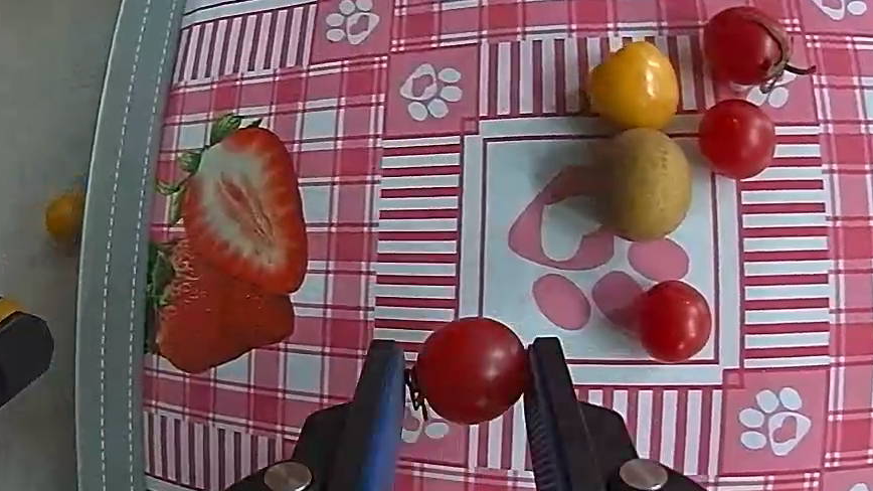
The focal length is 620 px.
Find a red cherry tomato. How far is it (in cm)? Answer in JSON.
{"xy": [473, 359], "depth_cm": 11.6}
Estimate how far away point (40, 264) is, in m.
0.215
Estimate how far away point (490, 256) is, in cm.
16.9
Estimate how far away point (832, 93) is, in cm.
15.0
